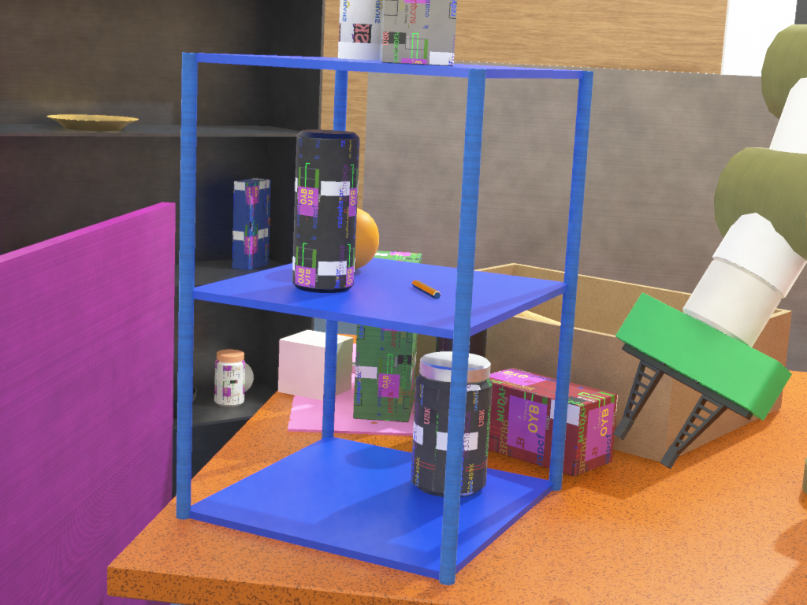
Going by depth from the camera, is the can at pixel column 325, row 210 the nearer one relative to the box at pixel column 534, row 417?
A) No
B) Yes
B
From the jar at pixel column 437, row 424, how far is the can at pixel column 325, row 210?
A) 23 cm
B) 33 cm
A
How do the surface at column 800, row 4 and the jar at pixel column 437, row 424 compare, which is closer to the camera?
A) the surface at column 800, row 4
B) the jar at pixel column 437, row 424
B
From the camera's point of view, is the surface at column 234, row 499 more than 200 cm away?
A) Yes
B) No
B
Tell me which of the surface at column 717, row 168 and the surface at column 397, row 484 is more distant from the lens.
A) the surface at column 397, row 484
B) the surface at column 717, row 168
B
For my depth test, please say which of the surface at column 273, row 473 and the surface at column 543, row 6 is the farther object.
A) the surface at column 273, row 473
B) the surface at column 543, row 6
B
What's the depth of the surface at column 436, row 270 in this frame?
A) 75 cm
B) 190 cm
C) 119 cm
C
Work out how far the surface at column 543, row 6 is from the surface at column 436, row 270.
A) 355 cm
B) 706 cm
A
